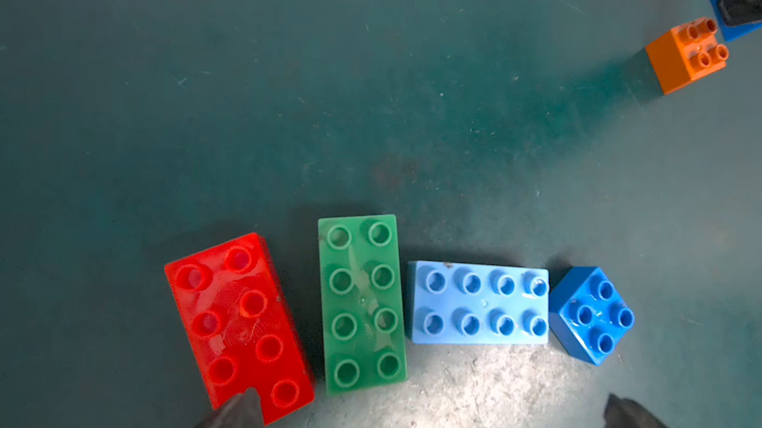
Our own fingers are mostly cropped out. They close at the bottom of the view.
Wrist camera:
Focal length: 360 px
- Should the hand be moved left or right to match up with the dark blue square brick near (591, 313)?
- Right.
- State the lateral offset of the light blue brick near (479, 302) with respect to the gripper tips. [cm] Roughly is fine.
- Right: 2cm.
- Is the gripper currently to the right of the green brick near (361, 302), so that it must move left?
- Yes.
- Distance of the red brick near (239, 325) from the gripper fingertips (cm)? Roughly is fine.
- 8cm.
- What's the distance from my viewpoint to the light blue brick near (479, 302) (cm)? Roughly is fine.
- 15cm.
